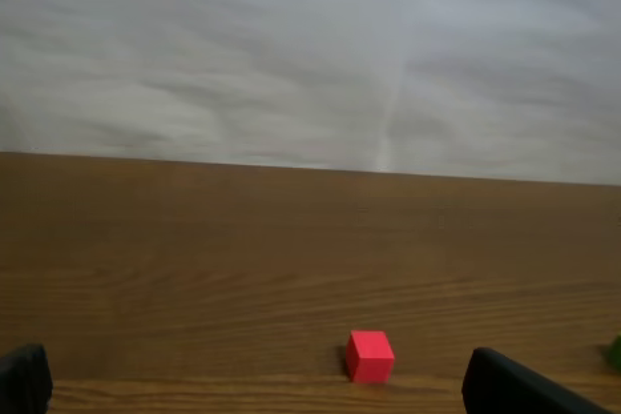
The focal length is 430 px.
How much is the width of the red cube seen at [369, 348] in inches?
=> 1.3
